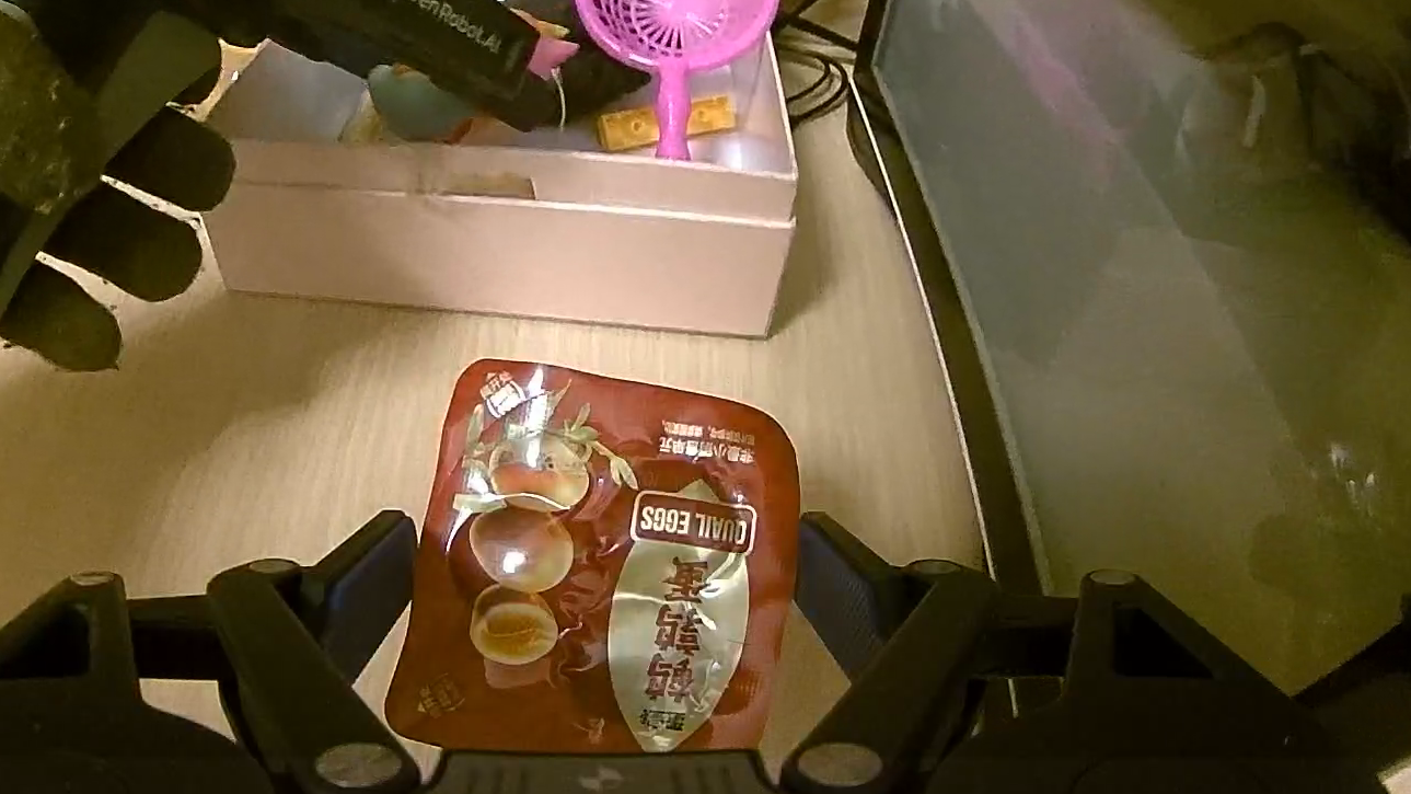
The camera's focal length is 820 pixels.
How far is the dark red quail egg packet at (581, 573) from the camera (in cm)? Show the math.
Physical size: about 5.8 cm
Opposite edges: (422, 540), (787, 616)
Size in pixels = sqrt((787 - 422)^2 + (616 - 540)^2) = 373 px
Distance from the camera = focal length * physical size / size in pixels = 820 * 5.8 / 373 = 12.8 cm
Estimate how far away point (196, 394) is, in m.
0.248
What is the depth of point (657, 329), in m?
0.280
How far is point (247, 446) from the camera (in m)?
0.237
